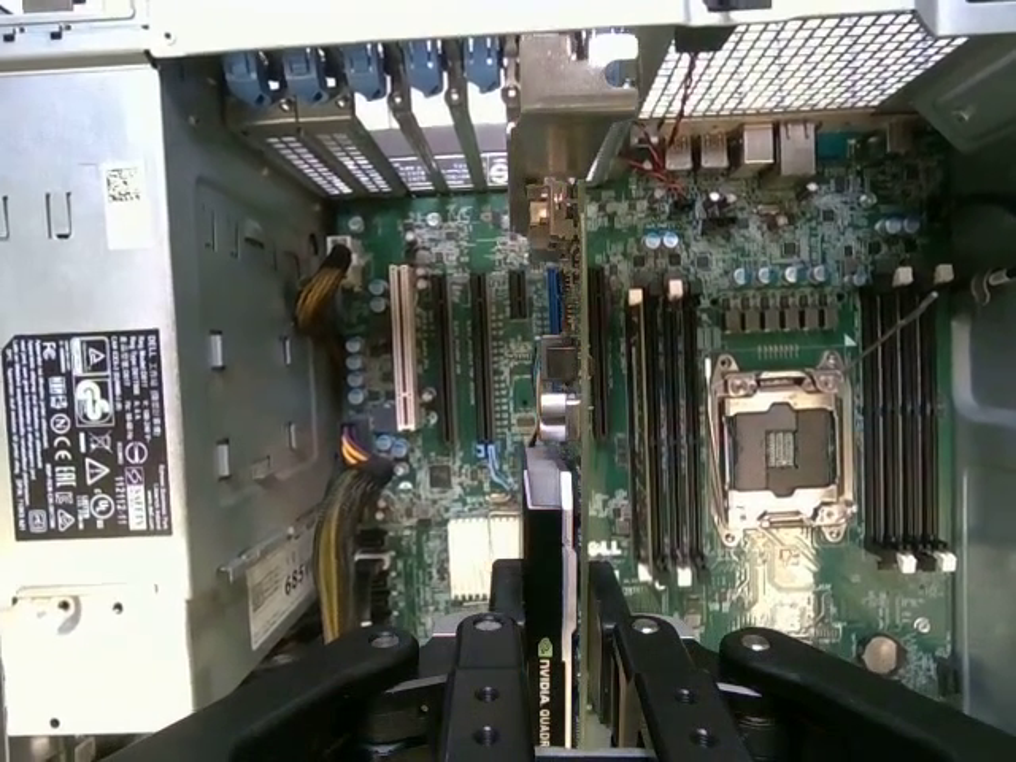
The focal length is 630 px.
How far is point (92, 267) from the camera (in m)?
0.19
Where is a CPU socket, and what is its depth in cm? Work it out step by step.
Position in the image: (781, 424)
Edges: (779, 370), (783, 524)
Size in the image = sqrt((783 - 779)**2 + (524 - 370)**2) = 154 px
True size ~ 8.2 cm
Distance from the camera = focal length * true size / size in the image = 630 * 8.2 / 154 = 33.5 cm
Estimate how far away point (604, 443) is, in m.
0.34
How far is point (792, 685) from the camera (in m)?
0.10
